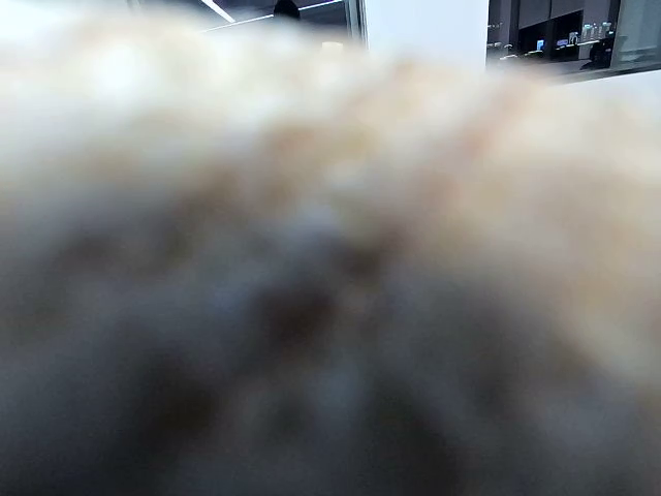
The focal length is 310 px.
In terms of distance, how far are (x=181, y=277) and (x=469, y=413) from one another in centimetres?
4.0

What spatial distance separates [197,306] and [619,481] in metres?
0.06

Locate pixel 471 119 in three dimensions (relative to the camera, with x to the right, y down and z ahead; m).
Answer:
(0.025, -0.025, 0.054)

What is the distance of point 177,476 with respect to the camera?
37mm

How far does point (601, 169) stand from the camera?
60mm

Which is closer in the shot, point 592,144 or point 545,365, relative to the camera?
point 545,365

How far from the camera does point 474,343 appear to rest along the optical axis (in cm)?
4.4

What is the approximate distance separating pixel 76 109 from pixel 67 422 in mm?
42

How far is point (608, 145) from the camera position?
0.211 feet

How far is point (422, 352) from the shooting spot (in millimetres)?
44

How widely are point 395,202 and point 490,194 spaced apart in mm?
20

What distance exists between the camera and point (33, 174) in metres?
0.04

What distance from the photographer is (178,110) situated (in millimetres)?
47

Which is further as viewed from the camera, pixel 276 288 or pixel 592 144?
pixel 592 144

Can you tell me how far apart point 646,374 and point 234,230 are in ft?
0.20

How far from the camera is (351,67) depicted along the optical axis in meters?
0.06

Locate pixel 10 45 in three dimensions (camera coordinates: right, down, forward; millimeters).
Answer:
(-54, -38, 51)

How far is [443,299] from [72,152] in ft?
0.18

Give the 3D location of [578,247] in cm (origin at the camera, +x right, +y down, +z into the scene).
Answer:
(4.2, -0.3, 5.2)

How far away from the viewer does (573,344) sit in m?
0.04
